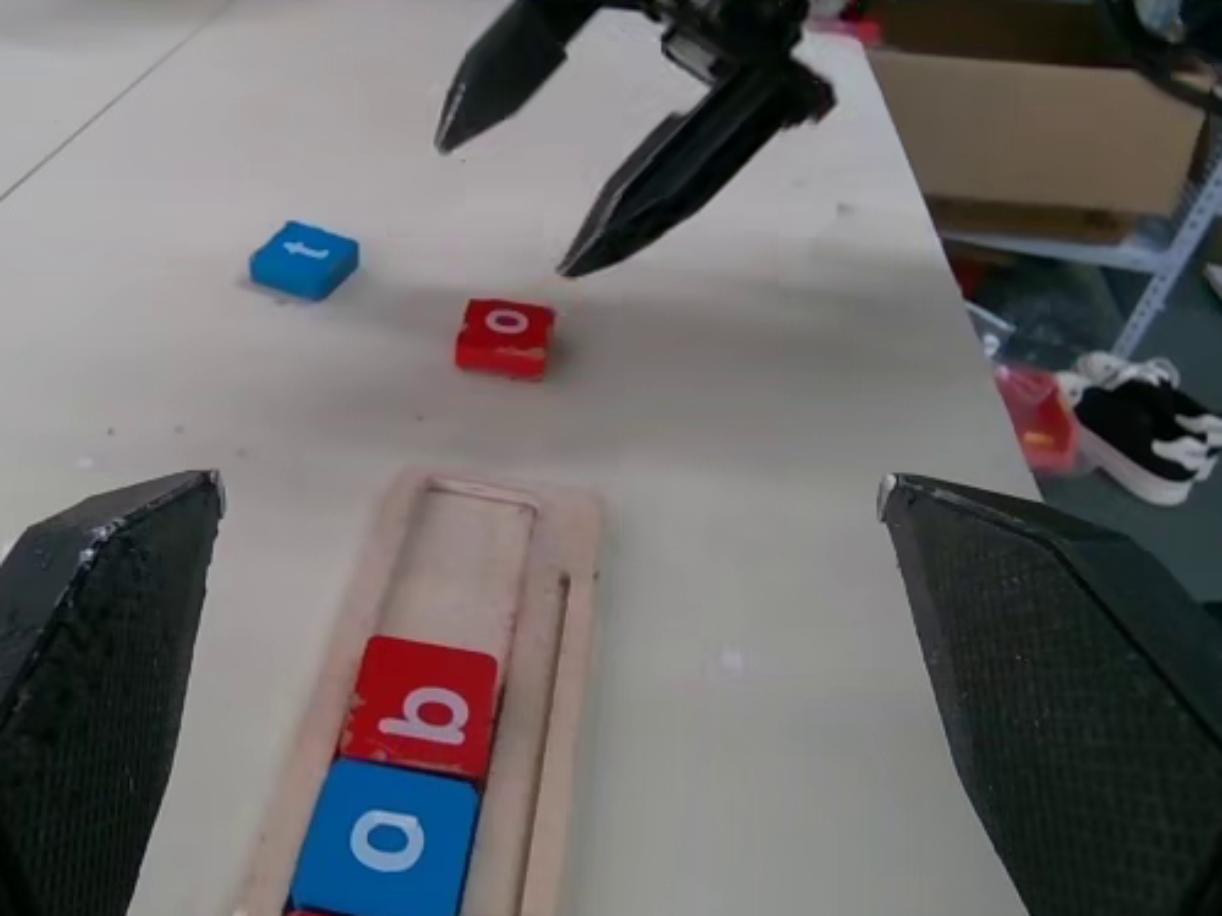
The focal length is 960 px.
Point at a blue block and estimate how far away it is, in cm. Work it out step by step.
Location: (385, 848)
Endpoints: (309, 828), (467, 864)
Span in pixels = sqrt((467 - 309)^2 + (864 - 828)^2) = 162 px
Real span ≈ 3.1 cm
Depth = focal length * real span / span in pixels = 960 * 3.1 / 162 = 18.4 cm
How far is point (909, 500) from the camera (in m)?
0.089
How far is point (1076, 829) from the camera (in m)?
0.070
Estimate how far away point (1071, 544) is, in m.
0.074
